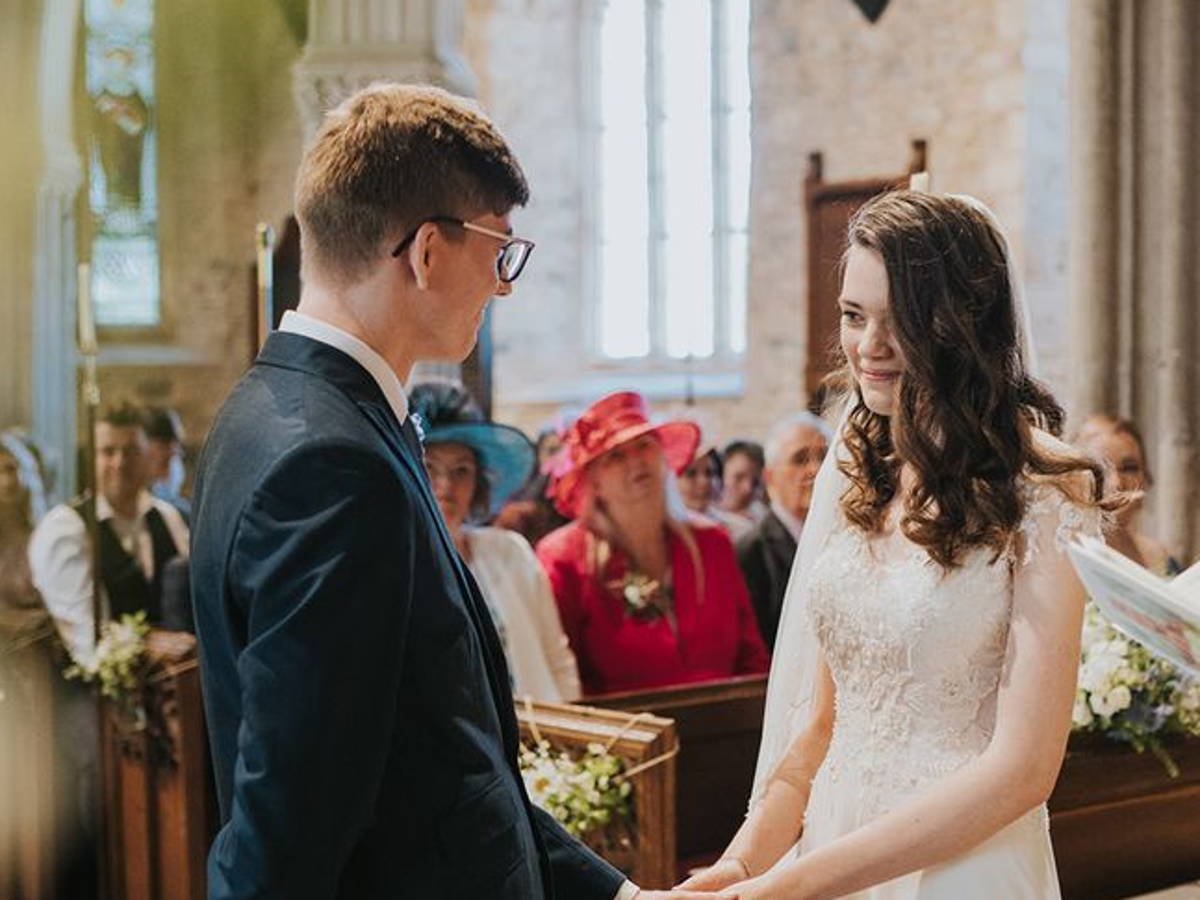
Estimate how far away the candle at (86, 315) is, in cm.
559.8
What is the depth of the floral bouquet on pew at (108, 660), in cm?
569.5
